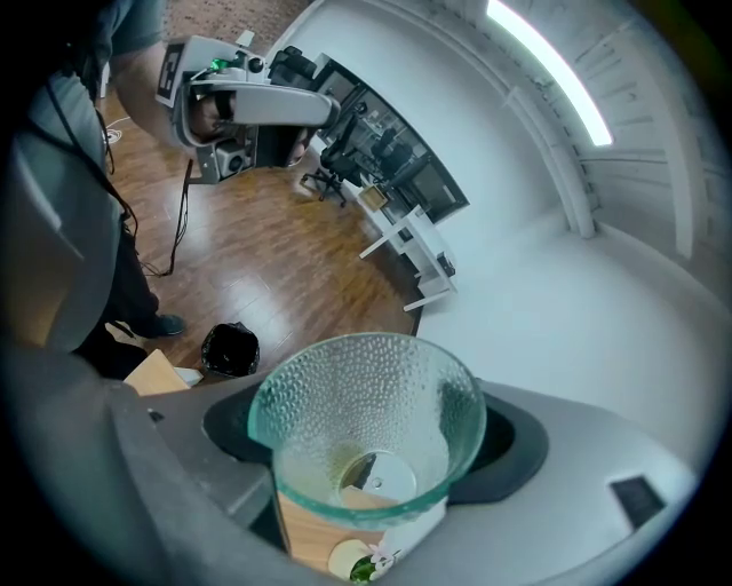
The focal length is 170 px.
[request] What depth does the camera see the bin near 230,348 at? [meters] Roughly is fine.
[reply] approximately 0.8 meters
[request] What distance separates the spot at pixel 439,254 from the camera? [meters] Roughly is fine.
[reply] approximately 1.8 meters
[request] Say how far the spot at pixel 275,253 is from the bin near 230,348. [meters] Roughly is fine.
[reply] approximately 0.8 meters
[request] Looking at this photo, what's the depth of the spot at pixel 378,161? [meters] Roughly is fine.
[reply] approximately 2.6 meters
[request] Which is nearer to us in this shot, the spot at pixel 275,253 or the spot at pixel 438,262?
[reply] the spot at pixel 275,253
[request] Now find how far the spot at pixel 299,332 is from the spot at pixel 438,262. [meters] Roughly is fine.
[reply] approximately 1.5 meters
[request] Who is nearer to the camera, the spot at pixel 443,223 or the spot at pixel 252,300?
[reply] the spot at pixel 252,300
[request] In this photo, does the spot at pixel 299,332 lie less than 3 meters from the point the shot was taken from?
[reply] yep
